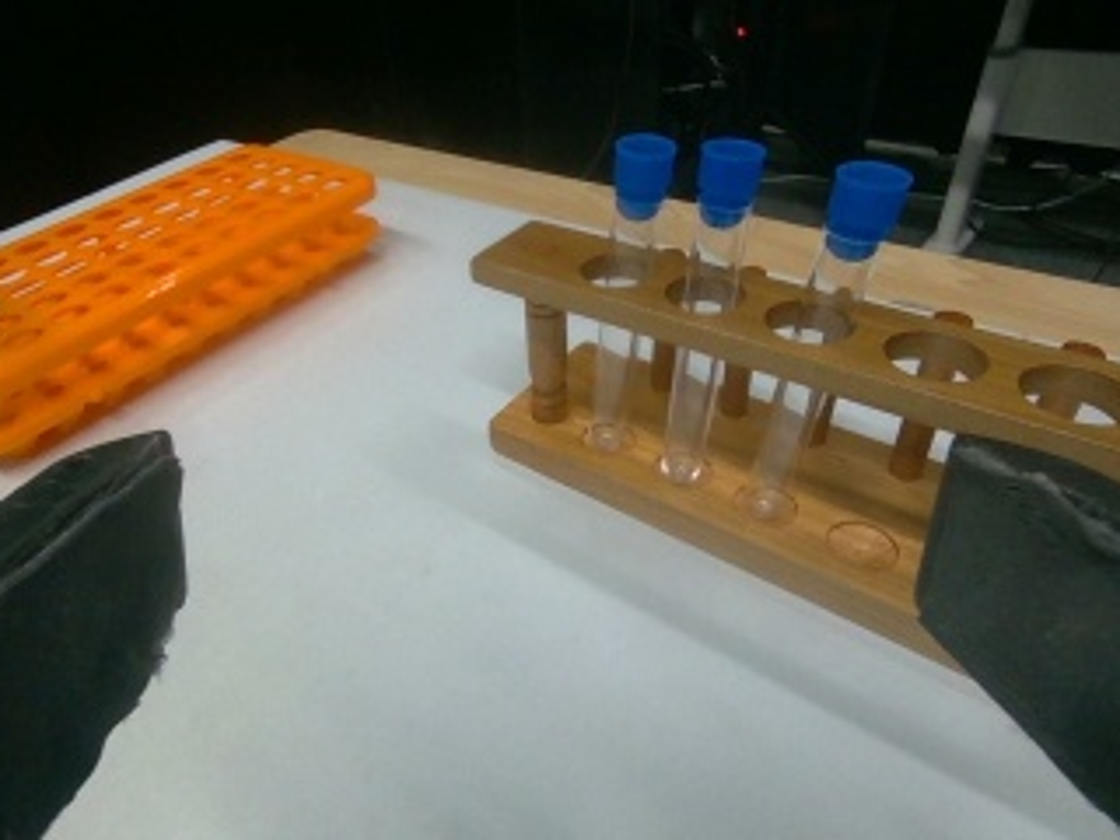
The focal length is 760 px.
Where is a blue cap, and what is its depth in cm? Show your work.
Pixel: (645, 148)
Endpoints: (645, 134), (645, 218)
Size in the image = 218 − 134 = 84 px
True size ≈ 2.3 cm
Distance from the camera = focal length × true size ÷ size in the image = 760 × 2.3 ÷ 84 = 20.8 cm
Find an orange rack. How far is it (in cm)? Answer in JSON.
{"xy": [99, 302], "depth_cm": 33.9}
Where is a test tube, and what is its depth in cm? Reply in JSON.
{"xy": [733, 155], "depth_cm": 19.5}
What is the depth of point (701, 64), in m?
1.776
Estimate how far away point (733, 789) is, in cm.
19.3
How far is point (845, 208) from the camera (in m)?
0.178
